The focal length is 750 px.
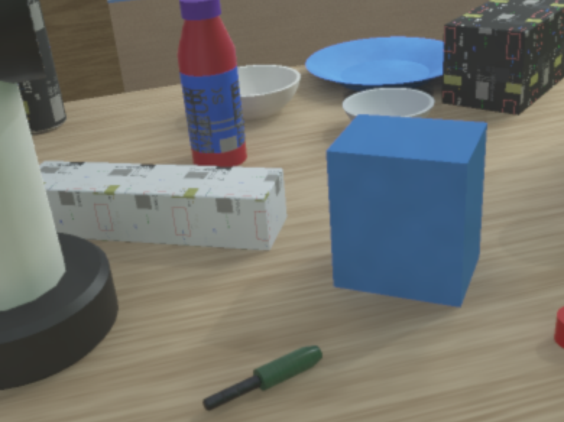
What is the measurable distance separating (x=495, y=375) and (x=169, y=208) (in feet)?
0.758

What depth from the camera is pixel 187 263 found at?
480 mm

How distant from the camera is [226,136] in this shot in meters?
0.594

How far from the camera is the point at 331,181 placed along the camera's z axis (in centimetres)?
41.0

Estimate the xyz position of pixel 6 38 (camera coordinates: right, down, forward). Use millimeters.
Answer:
(-118, -74, 325)

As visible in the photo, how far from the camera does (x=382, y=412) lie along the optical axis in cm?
34.7

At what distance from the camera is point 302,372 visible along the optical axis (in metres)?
0.373

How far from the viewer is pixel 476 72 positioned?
0.665 metres

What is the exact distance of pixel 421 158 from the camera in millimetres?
385

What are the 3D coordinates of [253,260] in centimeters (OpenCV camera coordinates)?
(-1.8, 3.2, 47.7)

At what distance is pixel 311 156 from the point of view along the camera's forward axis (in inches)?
24.21

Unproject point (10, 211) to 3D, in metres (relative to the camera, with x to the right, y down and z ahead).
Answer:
(-0.133, 0.000, 0.368)

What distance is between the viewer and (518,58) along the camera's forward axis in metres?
0.637
